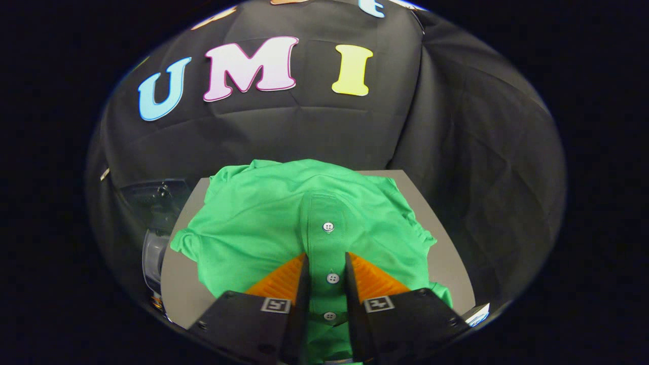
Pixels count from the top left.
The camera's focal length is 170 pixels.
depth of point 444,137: 57.0 cm.
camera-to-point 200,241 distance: 12.3 cm.
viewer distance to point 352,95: 58.3 cm.
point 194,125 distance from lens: 46.1 cm.
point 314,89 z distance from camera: 54.3 cm.
